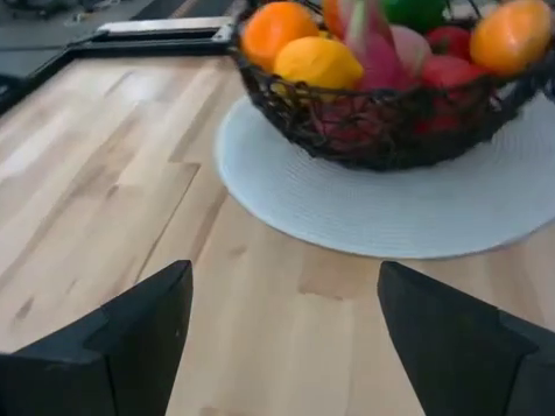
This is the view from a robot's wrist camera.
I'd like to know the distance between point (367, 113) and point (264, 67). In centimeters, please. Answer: approx 10.1 cm
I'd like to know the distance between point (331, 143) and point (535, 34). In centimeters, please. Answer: approx 18.0 cm
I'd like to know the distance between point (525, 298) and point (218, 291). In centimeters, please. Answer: approx 21.4 cm
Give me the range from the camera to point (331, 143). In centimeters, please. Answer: That's 33.1 cm.
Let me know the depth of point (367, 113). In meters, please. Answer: It's roughly 0.297 m from the lens.
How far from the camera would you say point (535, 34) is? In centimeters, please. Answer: 31.3 cm.
